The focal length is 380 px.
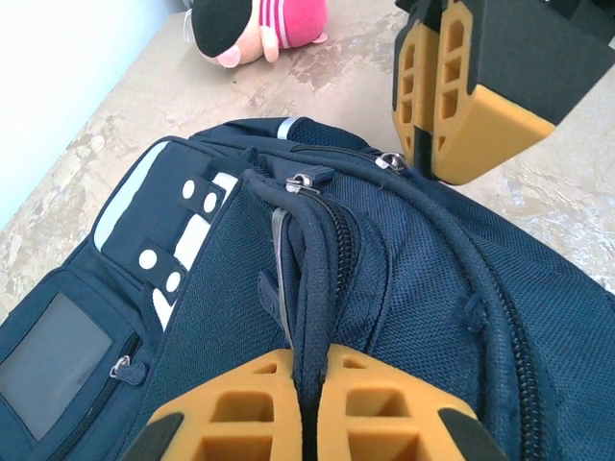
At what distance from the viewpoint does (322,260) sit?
0.09 metres

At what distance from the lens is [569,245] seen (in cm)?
26.5

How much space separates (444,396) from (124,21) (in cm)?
81.3

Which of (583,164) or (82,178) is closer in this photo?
(583,164)

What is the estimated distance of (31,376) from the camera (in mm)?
267

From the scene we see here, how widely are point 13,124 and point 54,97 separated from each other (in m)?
0.08

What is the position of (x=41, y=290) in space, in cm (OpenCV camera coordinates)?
(-21.6, 5.1, 30.5)

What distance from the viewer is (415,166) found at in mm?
166

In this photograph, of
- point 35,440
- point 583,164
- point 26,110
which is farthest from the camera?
point 26,110

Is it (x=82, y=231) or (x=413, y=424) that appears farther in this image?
(x=82, y=231)

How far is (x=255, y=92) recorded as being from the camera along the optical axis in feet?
1.59

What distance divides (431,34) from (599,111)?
9.92 inches

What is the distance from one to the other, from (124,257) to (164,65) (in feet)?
1.44

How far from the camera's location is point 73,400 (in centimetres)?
25.1

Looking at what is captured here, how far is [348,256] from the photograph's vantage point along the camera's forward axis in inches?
4.09

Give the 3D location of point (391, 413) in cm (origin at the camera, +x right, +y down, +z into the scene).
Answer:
(1.7, 3.5, 7.1)

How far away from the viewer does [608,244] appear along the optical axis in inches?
10.13
